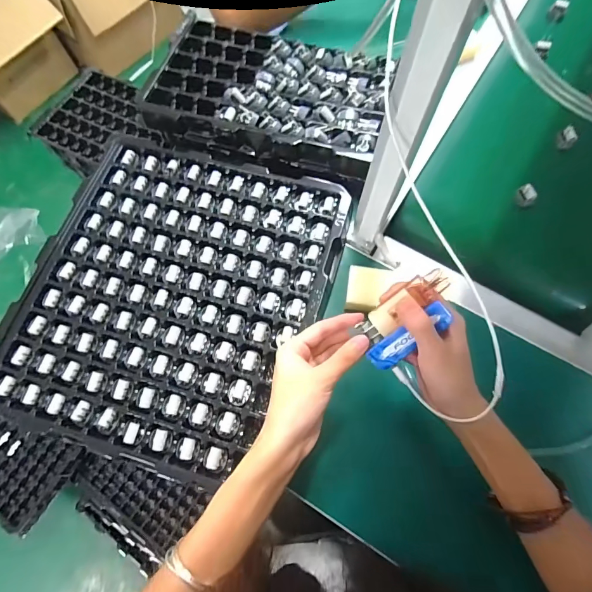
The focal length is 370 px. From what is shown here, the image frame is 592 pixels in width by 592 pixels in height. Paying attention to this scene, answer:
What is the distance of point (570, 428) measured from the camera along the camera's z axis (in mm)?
420

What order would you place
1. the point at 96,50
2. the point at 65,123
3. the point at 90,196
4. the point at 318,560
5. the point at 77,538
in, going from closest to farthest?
1. the point at 318,560
2. the point at 90,196
3. the point at 65,123
4. the point at 77,538
5. the point at 96,50

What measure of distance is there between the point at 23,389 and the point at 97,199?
0.26m

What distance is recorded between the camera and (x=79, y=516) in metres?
0.99

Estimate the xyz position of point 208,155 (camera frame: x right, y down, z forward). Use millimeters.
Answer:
(-124, -198, 520)

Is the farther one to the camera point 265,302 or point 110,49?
point 110,49

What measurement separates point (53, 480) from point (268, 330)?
0.88m

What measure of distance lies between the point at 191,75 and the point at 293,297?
1.215 feet

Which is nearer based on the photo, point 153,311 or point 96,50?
point 153,311

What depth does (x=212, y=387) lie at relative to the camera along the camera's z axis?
0.42m

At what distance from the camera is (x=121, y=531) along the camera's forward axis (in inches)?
37.76

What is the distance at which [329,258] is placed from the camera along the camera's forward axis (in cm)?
46.8

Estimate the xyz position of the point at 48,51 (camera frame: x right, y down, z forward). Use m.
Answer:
(-1.022, -1.011, 1.516)

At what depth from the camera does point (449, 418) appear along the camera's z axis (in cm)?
32.2

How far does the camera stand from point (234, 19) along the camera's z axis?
0.63m

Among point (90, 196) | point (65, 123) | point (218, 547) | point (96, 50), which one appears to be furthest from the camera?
point (96, 50)

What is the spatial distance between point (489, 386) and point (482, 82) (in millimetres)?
415

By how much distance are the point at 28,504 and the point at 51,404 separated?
74.1cm

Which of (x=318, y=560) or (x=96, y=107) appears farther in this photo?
(x=96, y=107)

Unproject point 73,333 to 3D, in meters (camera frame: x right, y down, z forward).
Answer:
(-0.270, 0.046, 0.440)

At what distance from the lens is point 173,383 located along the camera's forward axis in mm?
417

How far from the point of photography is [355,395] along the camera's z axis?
1.426 ft

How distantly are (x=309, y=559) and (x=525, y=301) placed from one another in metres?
0.46
